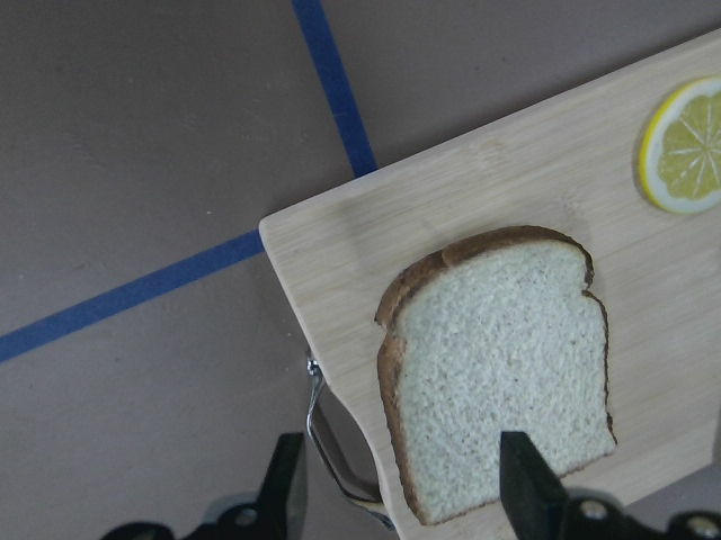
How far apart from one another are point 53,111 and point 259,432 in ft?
0.52

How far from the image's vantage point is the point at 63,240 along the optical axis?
0.642 ft

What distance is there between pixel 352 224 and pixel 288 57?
0.214 feet

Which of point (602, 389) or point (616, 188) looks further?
point (602, 389)

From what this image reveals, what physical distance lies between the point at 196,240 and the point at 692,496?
344 mm

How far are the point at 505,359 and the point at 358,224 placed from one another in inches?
3.59

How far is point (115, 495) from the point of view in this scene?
0.24 metres

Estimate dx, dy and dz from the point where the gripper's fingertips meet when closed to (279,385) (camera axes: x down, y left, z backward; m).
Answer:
(-0.005, 0.050, -0.079)

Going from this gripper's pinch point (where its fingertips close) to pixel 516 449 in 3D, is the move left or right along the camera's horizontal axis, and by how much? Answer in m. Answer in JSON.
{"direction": "right", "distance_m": 0.029}

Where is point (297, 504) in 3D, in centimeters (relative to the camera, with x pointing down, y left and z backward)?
(6.1, 1.7, -13.7)

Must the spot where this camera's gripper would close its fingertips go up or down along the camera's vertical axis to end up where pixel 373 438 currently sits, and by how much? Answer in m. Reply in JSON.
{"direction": "down", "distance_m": 0.021}

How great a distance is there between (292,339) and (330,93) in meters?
0.10

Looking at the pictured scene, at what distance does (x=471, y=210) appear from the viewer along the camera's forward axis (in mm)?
214

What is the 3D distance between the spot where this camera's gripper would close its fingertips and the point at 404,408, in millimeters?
72

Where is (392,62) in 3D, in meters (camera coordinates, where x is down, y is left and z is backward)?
(-0.079, -0.011, -0.199)

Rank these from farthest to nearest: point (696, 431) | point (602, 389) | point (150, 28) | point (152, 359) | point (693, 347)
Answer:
point (696, 431) > point (693, 347) > point (602, 389) > point (152, 359) > point (150, 28)

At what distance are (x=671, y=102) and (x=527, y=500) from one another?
0.565 ft

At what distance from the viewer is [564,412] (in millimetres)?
250

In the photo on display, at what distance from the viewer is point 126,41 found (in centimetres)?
17.8

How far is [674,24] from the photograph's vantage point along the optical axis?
0.719ft

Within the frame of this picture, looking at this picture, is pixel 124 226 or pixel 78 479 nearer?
pixel 124 226

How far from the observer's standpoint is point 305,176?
0.680 ft

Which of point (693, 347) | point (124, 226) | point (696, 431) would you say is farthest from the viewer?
point (696, 431)

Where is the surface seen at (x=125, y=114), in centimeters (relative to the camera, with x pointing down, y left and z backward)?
(-5.5, 8.4, -18.6)

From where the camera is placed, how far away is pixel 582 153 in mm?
215

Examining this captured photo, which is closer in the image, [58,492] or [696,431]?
[58,492]

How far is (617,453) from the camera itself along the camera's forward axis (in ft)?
0.94
